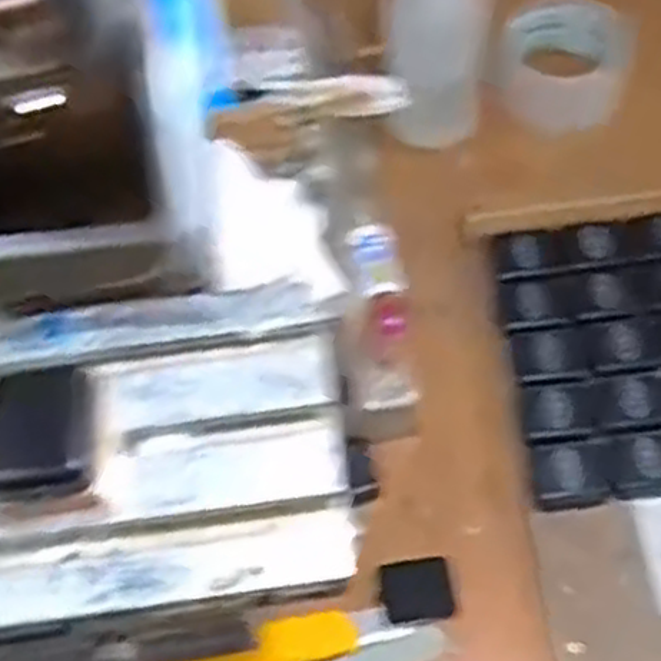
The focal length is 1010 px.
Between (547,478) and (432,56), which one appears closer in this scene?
(547,478)

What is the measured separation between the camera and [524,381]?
59.0 cm

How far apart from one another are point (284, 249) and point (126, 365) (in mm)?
135

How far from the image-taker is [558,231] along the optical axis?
65.2 cm

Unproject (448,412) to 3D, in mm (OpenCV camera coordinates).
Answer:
(71, 50, 604)

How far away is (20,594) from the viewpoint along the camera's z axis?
0.334m

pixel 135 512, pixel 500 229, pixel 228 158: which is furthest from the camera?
pixel 500 229

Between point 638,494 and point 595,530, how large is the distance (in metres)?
0.032

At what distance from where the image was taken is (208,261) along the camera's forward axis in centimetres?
46.1

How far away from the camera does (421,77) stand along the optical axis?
664 millimetres

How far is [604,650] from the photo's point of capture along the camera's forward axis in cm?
50.5

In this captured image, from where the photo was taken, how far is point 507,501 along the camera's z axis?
22.61 inches

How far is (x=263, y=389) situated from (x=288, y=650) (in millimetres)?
215

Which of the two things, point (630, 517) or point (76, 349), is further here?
point (630, 517)

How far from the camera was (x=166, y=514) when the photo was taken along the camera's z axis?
34.6cm

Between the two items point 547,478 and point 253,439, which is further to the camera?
point 547,478

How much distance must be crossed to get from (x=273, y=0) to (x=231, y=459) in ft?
0.867

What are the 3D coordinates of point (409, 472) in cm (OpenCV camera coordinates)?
(4.7, 8.4, 59.1)

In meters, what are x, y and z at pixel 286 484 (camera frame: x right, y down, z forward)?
(-0.015, 0.054, 0.350)

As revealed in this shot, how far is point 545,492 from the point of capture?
56.1 cm

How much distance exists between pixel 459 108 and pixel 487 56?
0.050 meters

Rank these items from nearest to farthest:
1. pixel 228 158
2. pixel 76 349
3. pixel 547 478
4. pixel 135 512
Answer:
1. pixel 135 512
2. pixel 76 349
3. pixel 228 158
4. pixel 547 478
